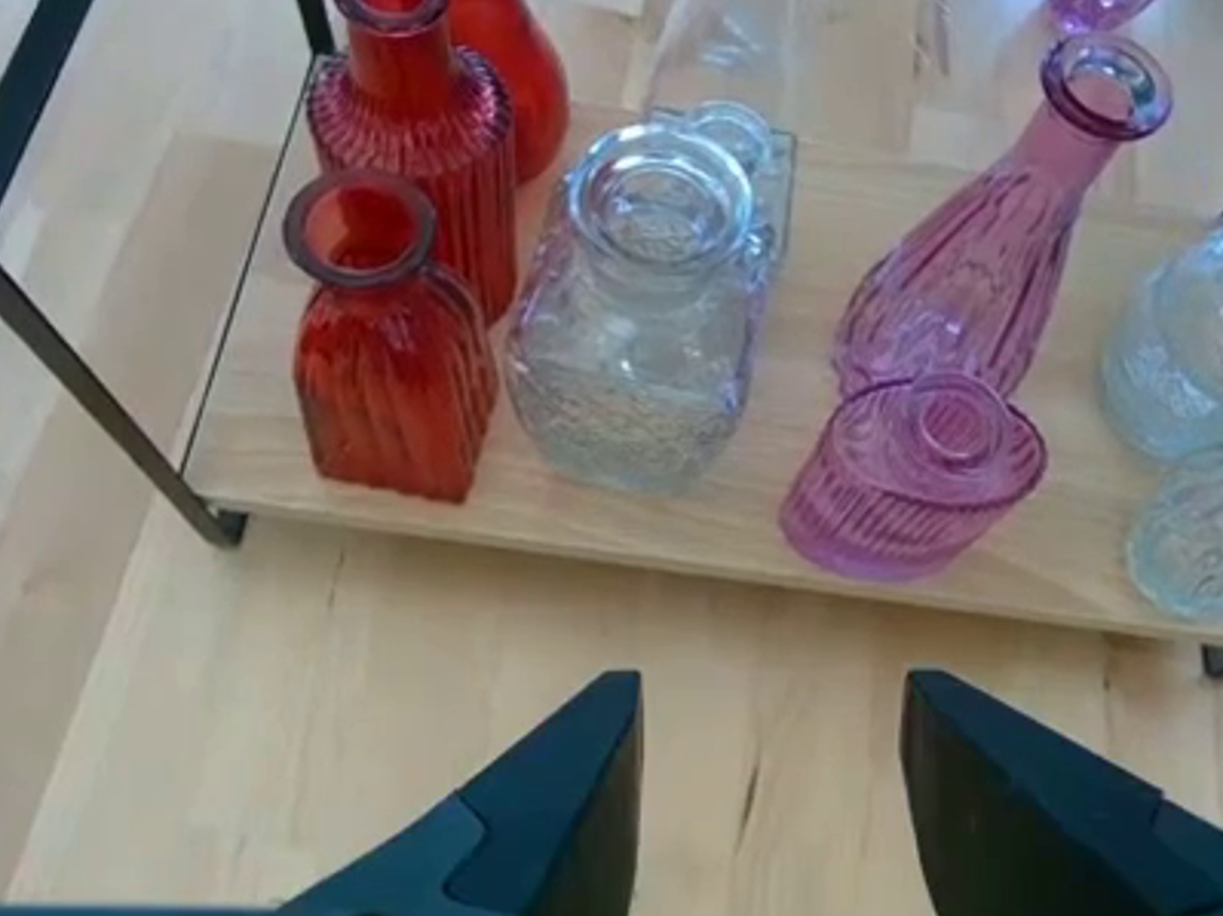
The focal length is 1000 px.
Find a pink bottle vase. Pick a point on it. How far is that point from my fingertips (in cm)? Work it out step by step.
Where the fingertips would meet: at (769, 711), depth ≈ 11.0 cm
Pink bottle vase: at (930, 461), depth ≈ 29.0 cm
Ahead = object depth - fingertip depth = 29.0 - 11.0 = 18.0 cm
Right of the fingertips ≈ 6.4 cm
Down from the fingertips ≈ -4.1 cm
Distance = √(ahead² + right² + down²) = √(18.0² + 6.4² + (-4.1)²) = 19.5 cm
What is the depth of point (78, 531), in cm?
36.5
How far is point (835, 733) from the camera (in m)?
0.376
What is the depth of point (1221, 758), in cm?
39.4
